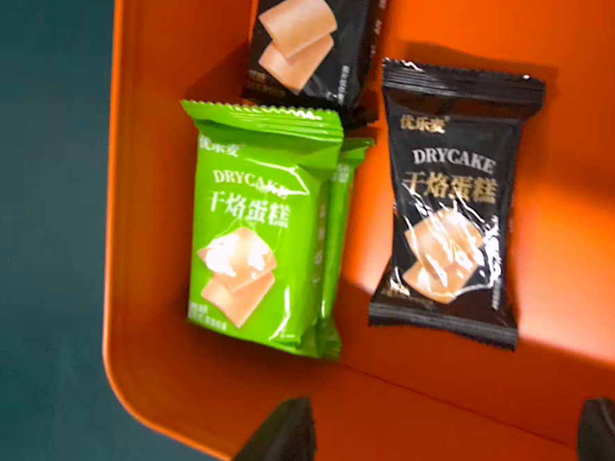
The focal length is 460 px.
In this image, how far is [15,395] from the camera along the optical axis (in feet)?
0.987

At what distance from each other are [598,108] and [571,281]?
0.057 metres

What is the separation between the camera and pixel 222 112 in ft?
0.534

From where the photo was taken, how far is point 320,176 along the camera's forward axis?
6.19 inches

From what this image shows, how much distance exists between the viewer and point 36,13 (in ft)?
0.789

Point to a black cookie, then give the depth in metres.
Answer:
(450, 201), 0.149 metres

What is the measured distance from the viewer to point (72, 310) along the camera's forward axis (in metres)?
0.268

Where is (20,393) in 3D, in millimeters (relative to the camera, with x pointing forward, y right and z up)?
(298, -142, -76)

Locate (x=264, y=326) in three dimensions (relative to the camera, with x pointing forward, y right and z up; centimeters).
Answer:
(17.5, -1.3, -3.0)

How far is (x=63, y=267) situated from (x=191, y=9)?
15.4 cm

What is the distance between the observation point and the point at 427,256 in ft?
0.516

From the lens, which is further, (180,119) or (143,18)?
(180,119)

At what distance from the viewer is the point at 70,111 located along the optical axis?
0.796 ft

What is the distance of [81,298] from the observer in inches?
10.39

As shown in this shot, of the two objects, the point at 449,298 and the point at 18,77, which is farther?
the point at 18,77

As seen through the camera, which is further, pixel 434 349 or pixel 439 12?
pixel 434 349

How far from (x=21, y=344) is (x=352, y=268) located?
0.192m

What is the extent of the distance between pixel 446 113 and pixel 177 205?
0.098 m
